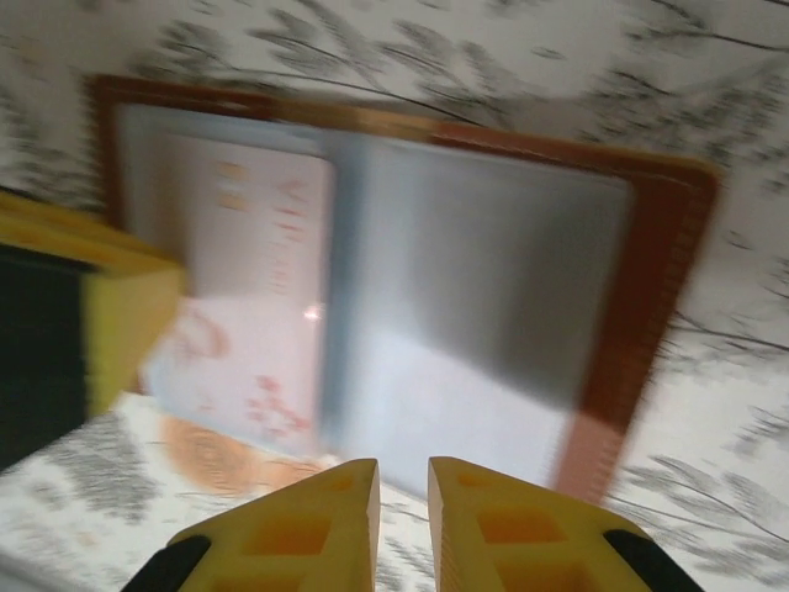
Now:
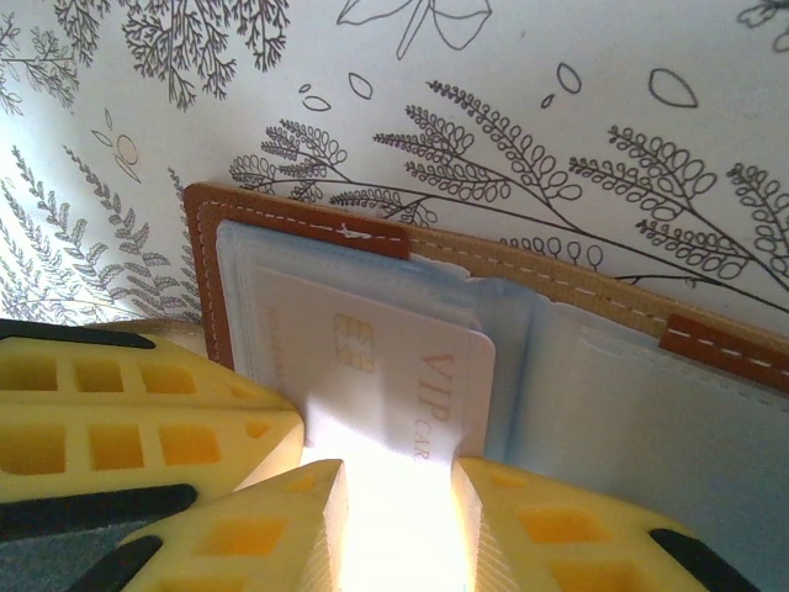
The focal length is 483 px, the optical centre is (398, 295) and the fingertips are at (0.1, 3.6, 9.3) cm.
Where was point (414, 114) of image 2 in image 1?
[279, 15]
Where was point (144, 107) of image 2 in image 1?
[52, 11]
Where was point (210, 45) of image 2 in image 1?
out of view
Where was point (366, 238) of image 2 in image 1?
[243, 108]
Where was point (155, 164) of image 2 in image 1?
[57, 62]
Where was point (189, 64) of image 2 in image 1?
out of view
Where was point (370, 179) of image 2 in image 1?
[246, 65]
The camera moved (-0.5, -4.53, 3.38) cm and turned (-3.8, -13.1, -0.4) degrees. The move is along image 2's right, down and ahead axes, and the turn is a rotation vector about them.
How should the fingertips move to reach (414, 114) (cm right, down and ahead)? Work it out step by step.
Same point in image 1: (279, 15)
Lens distortion: small
Without the rotation = (279, 15) rotated by (3.8, 13.1, 0.4) degrees = (391, -21)
Shift in y = -21 - 114 = -135 px
Pixels from centre = -21 - 295 = -316 px
Depth = (focal length × move down - pixels from centre × move ahead) / shift = (483 × (-4.53) - (-316) × 3.38) / (-135) = (-2187.99 - (-1068.08)) / (-135) = -1119.91 / (-135) = 8.3 cm
Right of the camera = (x - centre x) × depth / focal length = (414 - 398) × 8.3 / 483 = 0.3 cm
Down from the camera = (y - centre y) × depth / focal length = (114 - 295) × 8.3 / 483 = -3.1 cm
From the fingertips = (right, down, depth) - fingertips = (0.3, -3.1, 8.3) - (0.1, 3.6, 9.3) = (0.2, -6.7, -1.0) cm
If I closed now, would that point be between the fingertips? no
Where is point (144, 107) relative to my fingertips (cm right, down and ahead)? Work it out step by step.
Same point in image 1: (52, 11)
Lens distortion: small
Without the rotation = (52, 11) rotated by (3.8, 13.1, 0.4) degrees = (190, 3)
Shift in y = 3 - 107 = -104 px
Pixels from centre = 3 - 295 = -292 px
Depth = (focal length × move down - pixels from centre × move ahead) / shift = (483 × (-4.53) - (-292) × 3.38) / (-104) = (-2187.99 - (-986.96)) / (-104) = -1201.03 / (-104) = 11.5 cm
Right of the camera = (x - centre x) × depth / focal length = (144 - 398) × 11.5 / 483 = -6.0 cm
Down from the camera = (y - centre y) × depth / focal length = (107 - 295) × 11.5 / 483 = -4.5 cm
From the fingertips = (right, down, depth) - fingertips = (-6.0, -4.5, 11.5) - (0.1, 3.6, 9.3) = (-6.1, -8.1, 2.2) cm
If I closed now, would that point be between the fingertips? no
